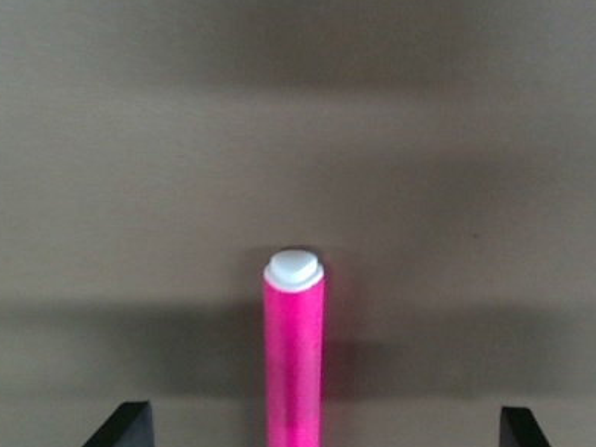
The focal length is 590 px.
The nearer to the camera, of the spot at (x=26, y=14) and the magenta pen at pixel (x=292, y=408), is the spot at (x=26, y=14).
